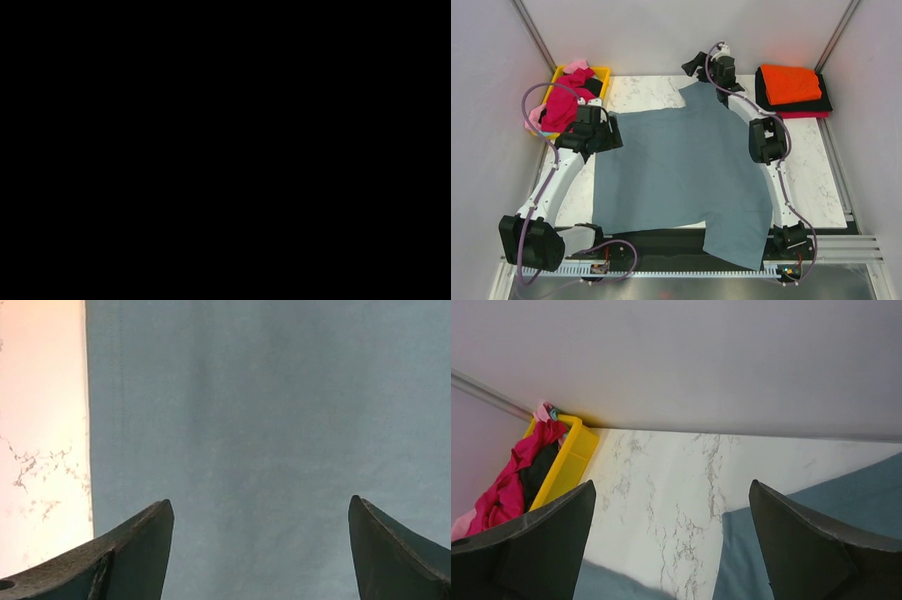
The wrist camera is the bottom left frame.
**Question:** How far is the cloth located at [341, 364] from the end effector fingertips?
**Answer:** About 19.5 centimetres

